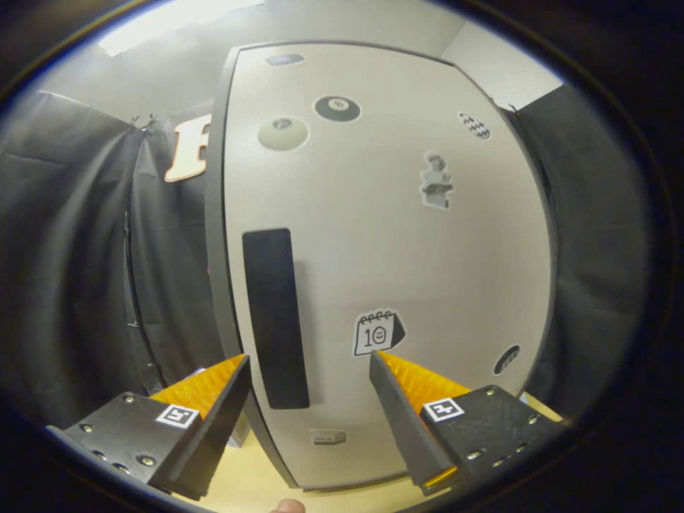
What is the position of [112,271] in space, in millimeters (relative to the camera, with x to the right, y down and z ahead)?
(-834, 50, 543)

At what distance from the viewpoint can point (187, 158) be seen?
0.64m

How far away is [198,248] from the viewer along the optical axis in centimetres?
64.4

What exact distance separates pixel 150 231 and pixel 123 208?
0.21 m

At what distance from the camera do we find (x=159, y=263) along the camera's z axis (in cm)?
62.6

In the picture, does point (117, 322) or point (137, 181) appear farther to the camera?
point (137, 181)

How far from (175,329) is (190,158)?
2.310 feet

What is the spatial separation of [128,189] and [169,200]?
271 mm

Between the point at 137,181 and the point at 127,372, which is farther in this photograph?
the point at 137,181

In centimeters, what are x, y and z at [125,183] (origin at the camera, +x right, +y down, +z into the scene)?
(-85.9, -36.5, 59.5)

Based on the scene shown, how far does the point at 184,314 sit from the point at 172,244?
28.0cm

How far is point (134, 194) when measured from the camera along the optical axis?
2.035 feet

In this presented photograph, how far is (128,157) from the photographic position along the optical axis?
0.59 meters

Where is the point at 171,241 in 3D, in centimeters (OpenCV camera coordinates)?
(-56.9, -6.7, 63.5)

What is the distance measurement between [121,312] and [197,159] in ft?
2.35

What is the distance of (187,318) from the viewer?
62.8 centimetres

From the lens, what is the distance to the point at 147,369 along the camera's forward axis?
0.56m

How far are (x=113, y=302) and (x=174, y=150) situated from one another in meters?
0.71

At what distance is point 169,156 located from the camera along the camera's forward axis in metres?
0.64

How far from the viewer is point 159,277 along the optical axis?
2.045ft
